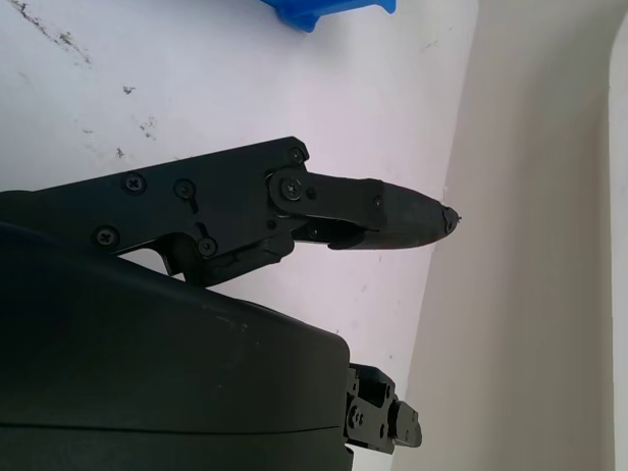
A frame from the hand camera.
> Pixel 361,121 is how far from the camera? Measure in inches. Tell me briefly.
15 inches.
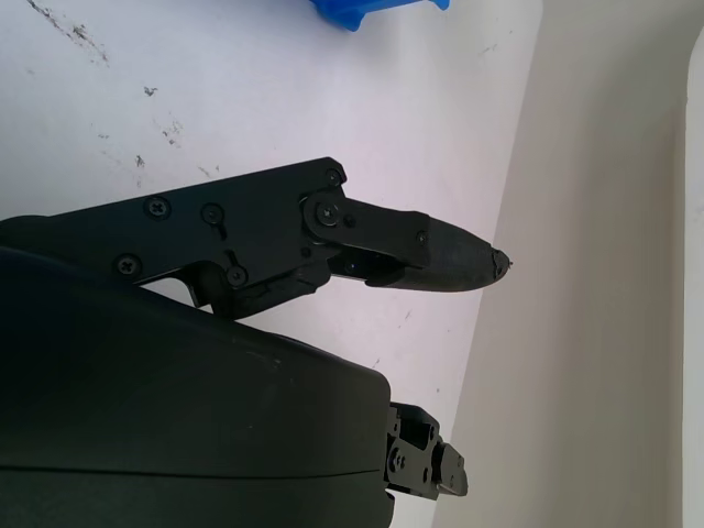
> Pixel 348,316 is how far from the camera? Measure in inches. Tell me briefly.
14 inches.
